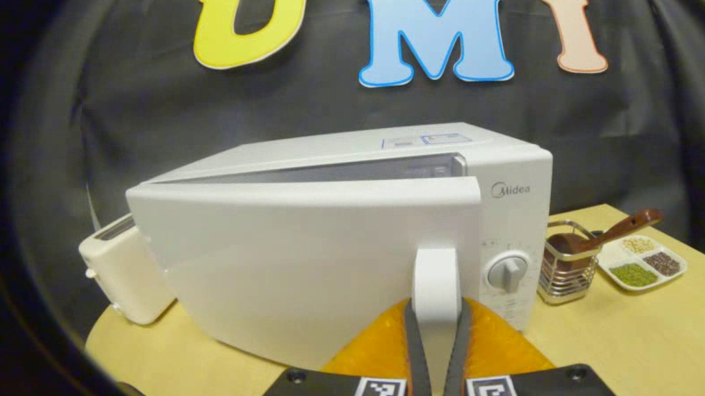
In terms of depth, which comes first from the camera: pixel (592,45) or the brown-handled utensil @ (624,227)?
the brown-handled utensil @ (624,227)

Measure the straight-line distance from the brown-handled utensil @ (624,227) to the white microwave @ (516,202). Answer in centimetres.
16.8cm

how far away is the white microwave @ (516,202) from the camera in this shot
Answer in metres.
0.209m

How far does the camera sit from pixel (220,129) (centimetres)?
61.6cm

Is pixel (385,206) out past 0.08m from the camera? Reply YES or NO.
YES

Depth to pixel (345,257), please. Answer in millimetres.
169mm

